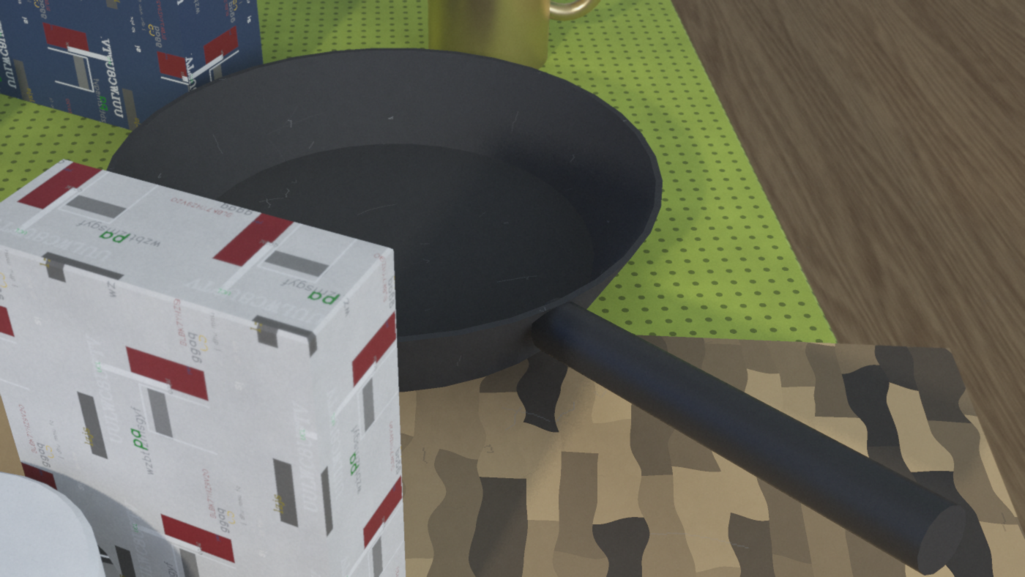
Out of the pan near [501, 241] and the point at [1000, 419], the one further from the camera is the point at [1000, 419].
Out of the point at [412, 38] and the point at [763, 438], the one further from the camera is the point at [412, 38].
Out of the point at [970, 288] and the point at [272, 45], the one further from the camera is the point at [970, 288].
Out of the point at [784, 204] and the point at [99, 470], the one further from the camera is the point at [784, 204].
